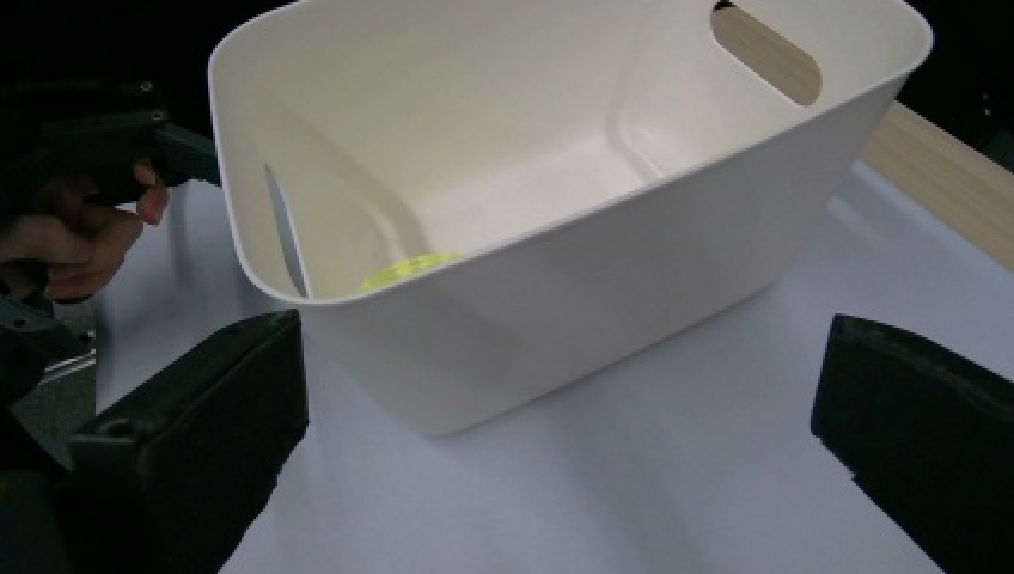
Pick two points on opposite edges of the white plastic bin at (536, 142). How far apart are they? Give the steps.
True span ~ 24.4 cm
Opposite edges: (230, 216), (819, 216)
Apparent span = 819 - 230 = 589 px
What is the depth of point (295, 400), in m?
0.086
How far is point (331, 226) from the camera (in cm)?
30.3
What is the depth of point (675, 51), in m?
0.318
